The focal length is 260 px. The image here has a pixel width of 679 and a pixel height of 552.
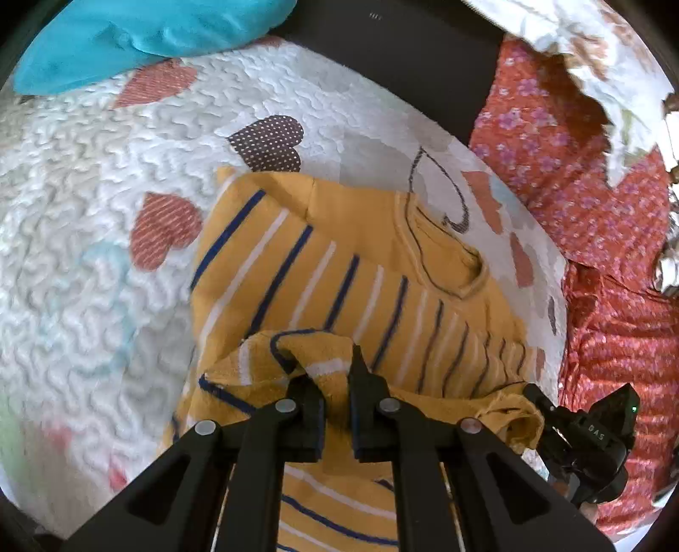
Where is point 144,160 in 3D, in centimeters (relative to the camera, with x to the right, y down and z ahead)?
(-15.7, -10.1, 15.1)

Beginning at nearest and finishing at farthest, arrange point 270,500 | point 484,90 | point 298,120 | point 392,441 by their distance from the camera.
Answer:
point 270,500
point 392,441
point 298,120
point 484,90

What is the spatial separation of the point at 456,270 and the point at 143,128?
33.0cm

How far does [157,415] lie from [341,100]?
0.347m

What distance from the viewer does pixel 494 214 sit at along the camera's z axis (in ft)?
1.102

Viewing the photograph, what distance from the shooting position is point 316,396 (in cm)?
8.9

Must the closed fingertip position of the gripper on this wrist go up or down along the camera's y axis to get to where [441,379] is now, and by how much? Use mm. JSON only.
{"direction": "down", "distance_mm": 42}

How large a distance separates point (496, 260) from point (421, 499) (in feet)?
1.130

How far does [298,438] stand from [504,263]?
0.363m

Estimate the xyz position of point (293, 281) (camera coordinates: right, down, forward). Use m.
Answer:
(-0.027, -0.003, 0.161)

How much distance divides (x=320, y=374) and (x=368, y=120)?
28.3 cm

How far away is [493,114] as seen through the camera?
28.1 cm

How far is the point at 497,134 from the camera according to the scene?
309mm

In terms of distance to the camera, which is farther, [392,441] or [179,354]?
[179,354]

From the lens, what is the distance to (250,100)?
0.651ft

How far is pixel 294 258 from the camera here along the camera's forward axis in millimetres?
165

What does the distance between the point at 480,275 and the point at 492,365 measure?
98mm

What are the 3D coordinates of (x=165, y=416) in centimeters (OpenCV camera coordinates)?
(-11.1, 8.4, 12.5)

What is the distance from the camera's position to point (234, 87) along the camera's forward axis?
193mm

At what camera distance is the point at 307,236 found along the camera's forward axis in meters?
0.173

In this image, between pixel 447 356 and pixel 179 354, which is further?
pixel 447 356

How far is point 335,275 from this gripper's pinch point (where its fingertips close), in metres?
0.062

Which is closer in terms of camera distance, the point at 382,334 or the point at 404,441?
the point at 404,441

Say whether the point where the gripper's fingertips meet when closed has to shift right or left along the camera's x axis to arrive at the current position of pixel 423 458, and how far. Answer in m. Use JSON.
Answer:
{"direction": "right", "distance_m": 0.022}

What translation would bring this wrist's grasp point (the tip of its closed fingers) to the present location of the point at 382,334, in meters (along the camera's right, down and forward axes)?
(0.032, 0.000, 0.049)

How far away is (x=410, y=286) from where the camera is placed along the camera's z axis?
19.8 centimetres

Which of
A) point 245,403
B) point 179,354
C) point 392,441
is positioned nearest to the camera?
point 392,441
